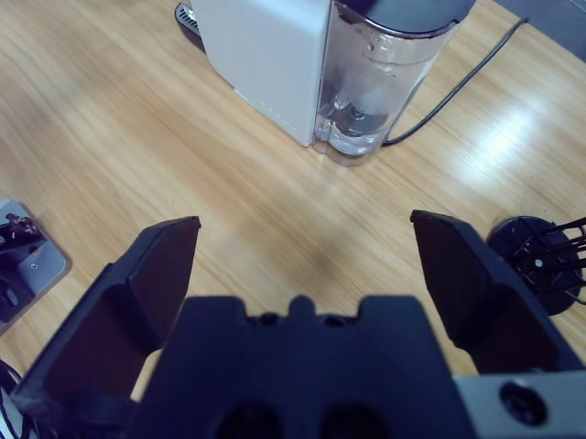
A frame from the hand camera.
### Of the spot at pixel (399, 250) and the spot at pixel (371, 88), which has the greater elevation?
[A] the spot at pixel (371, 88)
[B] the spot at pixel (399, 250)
[A]

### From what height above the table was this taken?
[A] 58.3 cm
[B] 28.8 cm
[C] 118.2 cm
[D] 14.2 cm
[B]

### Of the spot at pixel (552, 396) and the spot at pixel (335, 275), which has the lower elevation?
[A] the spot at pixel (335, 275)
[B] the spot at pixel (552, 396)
[A]

